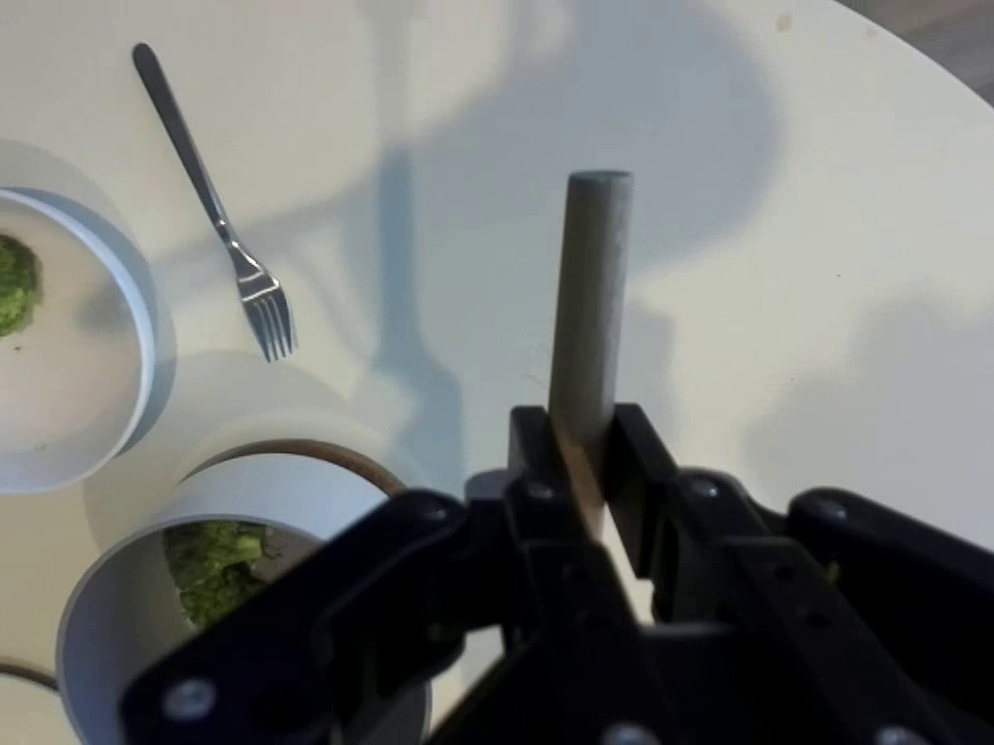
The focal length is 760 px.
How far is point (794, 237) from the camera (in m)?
0.431
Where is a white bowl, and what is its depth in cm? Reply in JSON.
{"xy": [13, 407], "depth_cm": 48.5}
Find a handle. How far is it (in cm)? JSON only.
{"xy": [143, 55], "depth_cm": 43.3}
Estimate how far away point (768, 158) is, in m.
0.422
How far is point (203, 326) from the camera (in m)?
0.472
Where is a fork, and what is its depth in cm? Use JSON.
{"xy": [267, 308], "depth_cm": 46.4}
